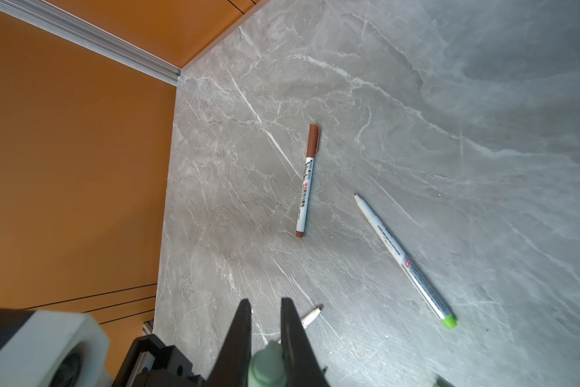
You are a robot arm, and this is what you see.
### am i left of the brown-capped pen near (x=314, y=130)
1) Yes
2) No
1

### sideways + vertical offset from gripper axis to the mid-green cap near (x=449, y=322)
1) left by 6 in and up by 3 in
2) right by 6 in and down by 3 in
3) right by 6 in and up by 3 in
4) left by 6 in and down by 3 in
2

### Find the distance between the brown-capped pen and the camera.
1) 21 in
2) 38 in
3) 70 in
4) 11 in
4

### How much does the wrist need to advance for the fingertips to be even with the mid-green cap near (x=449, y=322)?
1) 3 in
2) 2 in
2

